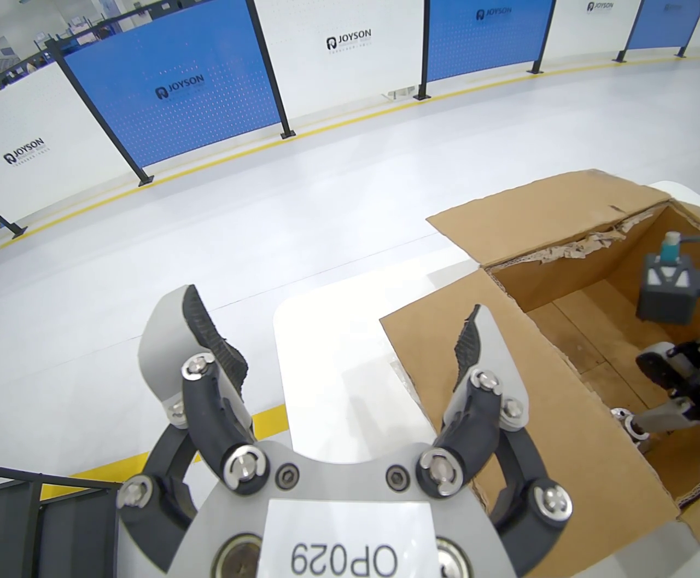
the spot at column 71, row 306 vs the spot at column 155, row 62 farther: the spot at column 155, row 62
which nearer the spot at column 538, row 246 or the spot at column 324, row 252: the spot at column 538, row 246
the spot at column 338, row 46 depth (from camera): 2.10 metres
